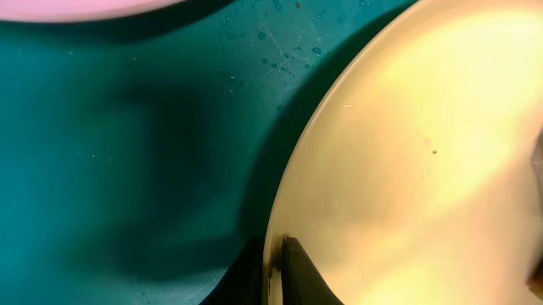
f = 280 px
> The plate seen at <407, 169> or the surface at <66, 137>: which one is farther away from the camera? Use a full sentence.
When the plate seen at <407, 169> and the surface at <66, 137> are compared by camera distance, the farther is the plate seen at <407, 169>.
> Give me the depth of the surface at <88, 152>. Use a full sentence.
Relative to the camera, the surface at <88, 152> sits at a depth of 8.2 cm.
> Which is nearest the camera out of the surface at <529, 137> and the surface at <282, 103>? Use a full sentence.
Comparing the surface at <529, 137> and the surface at <282, 103>, the smaller distance from the camera belongs to the surface at <282, 103>.
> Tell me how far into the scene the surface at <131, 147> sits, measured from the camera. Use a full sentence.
Relative to the camera, the surface at <131, 147> sits at a depth of 8.4 cm.
